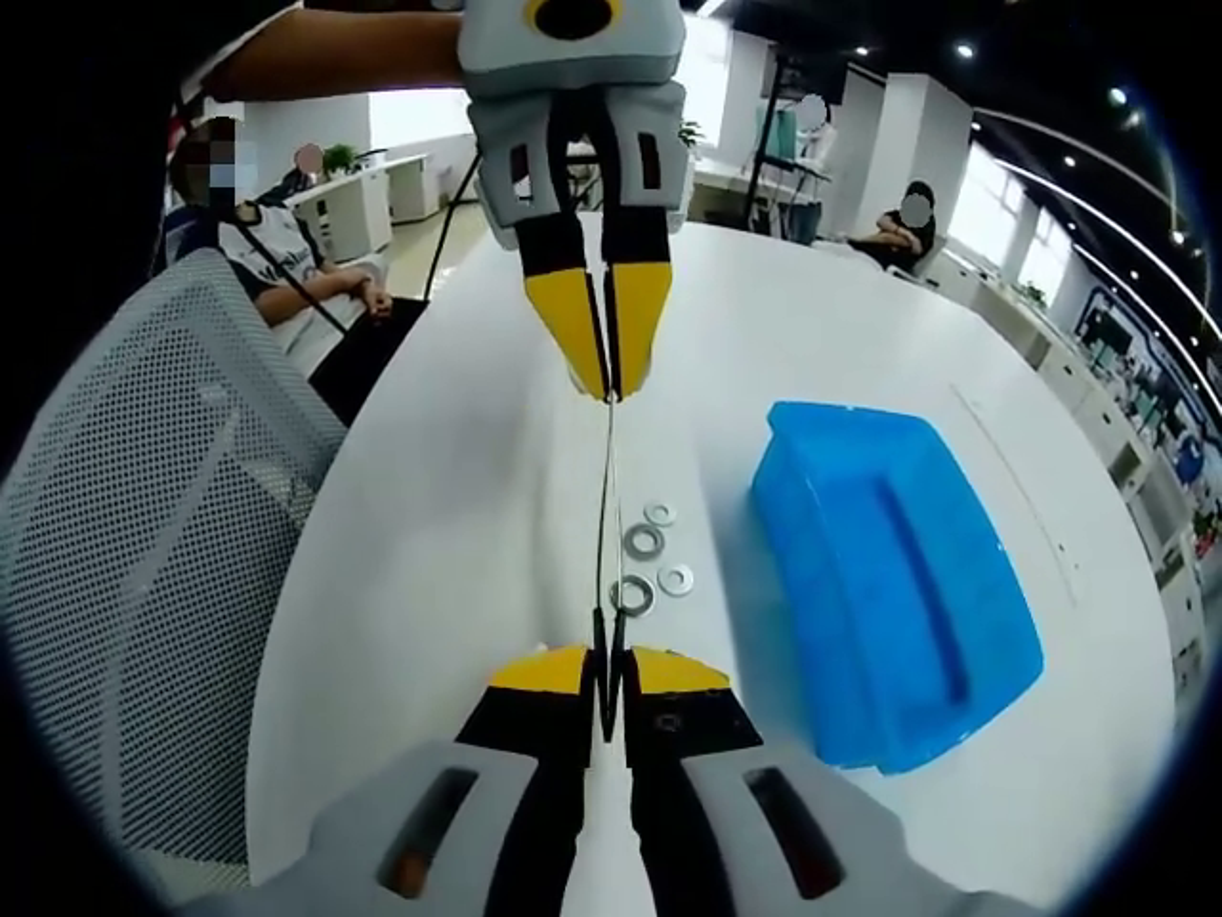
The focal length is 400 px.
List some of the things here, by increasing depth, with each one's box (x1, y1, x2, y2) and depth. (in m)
blue plastic bin: [752, 403, 1043, 774]; 0.155 m
metal washer: [657, 564, 695, 598]; 0.173 m
metal washer: [643, 501, 678, 527]; 0.198 m
white desk: [695, 159, 829, 204]; 1.650 m
white desk: [286, 155, 428, 262]; 2.186 m

